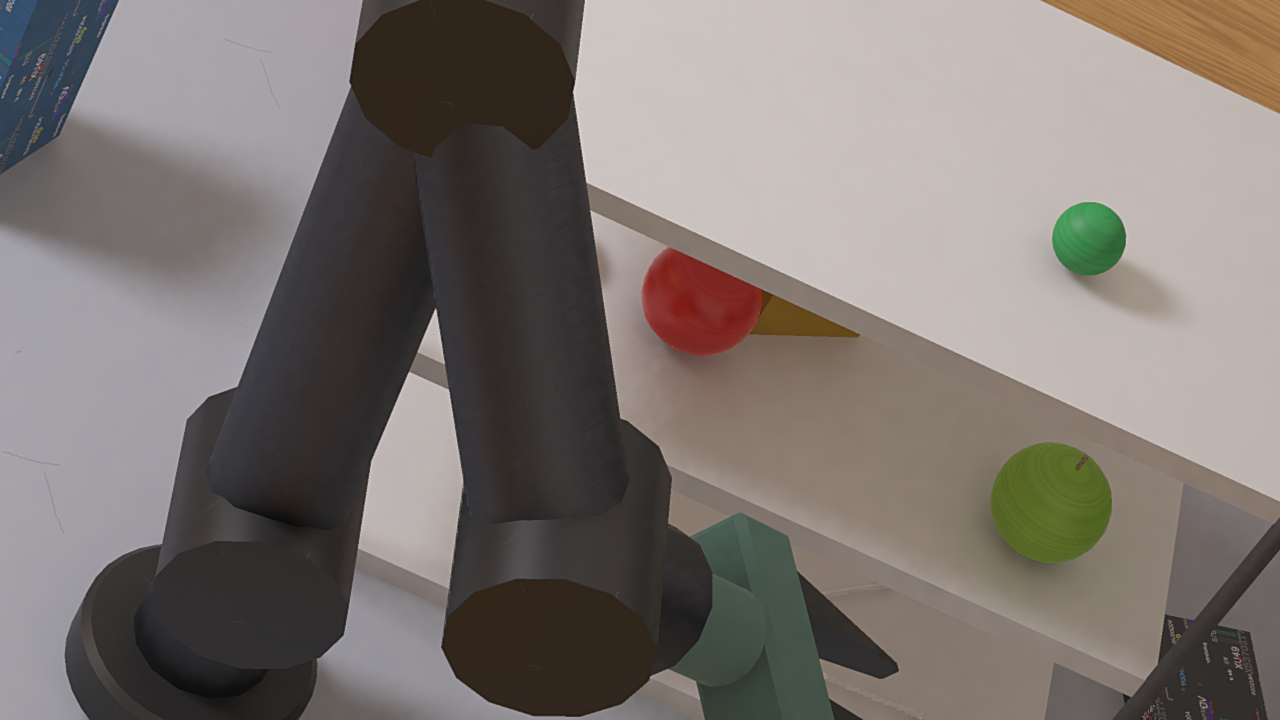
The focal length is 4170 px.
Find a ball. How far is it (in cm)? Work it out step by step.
Location: (1089, 238)
Opposite edges: (1052, 239), (1125, 239)
Apparent size = 1125 - 1052 = 73 px
Real size ≈ 3.5 cm
Depth = focal length · real size / apparent size = 4170 · 3.5 / 73 = 199.9 cm
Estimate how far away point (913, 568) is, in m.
2.081
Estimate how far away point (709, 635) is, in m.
1.870
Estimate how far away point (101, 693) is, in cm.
200.5
